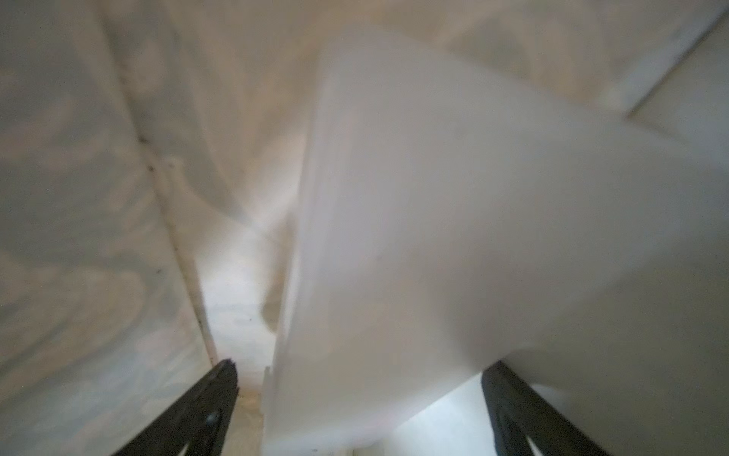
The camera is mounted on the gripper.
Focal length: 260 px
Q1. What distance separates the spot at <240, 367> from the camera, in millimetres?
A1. 136 millimetres

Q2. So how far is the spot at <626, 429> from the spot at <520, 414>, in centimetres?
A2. 2.8 centimetres

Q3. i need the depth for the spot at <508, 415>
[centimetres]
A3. 8.1 centimetres

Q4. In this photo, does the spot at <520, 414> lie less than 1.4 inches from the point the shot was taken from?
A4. no

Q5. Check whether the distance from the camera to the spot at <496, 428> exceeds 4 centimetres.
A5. yes

